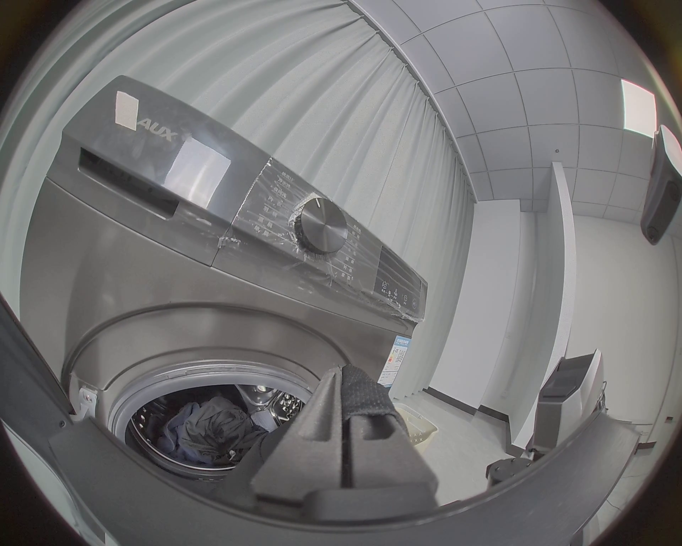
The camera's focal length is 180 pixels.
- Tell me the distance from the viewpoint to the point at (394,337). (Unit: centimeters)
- Approx. 32.2 cm
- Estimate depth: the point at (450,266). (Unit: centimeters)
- Approx. 178.9 cm
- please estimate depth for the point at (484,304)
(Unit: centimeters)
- Approx. 187.1 cm
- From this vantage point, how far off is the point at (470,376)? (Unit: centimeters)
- Approx. 166.7 cm
